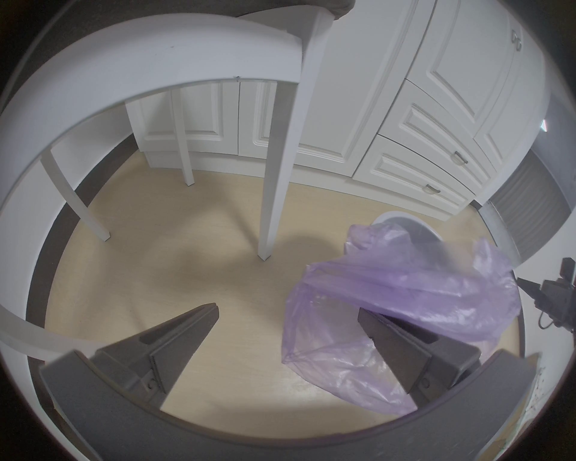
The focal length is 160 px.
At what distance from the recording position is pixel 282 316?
0.311 metres

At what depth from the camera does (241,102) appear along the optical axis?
0.325 meters

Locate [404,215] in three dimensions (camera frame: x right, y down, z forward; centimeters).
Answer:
(18.3, -2.4, 20.7)

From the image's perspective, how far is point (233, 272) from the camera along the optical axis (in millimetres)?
343

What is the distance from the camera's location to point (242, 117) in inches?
14.22

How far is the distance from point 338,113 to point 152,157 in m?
0.661

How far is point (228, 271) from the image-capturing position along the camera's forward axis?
34.2 centimetres

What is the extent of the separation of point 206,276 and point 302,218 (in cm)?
31.4

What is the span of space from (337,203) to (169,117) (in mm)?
633

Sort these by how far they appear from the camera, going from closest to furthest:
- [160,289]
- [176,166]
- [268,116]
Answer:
[160,289] → [268,116] → [176,166]

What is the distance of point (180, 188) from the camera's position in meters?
0.450

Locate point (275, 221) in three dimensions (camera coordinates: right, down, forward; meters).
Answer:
(-0.020, -0.016, 0.261)

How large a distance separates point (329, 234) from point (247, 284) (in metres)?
0.275

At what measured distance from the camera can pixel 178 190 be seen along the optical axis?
44.6cm

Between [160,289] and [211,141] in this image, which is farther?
[211,141]

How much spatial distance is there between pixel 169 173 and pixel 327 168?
0.582m

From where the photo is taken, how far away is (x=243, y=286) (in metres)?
0.331

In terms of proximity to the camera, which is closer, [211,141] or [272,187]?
[272,187]

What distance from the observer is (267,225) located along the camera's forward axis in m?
0.263

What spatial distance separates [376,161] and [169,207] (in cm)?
68.5

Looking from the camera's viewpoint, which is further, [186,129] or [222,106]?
[186,129]

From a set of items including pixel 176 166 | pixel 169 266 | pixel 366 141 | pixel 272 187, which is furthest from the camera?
pixel 176 166

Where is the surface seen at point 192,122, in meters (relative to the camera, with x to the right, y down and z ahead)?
(-0.280, -0.320, 0.354)
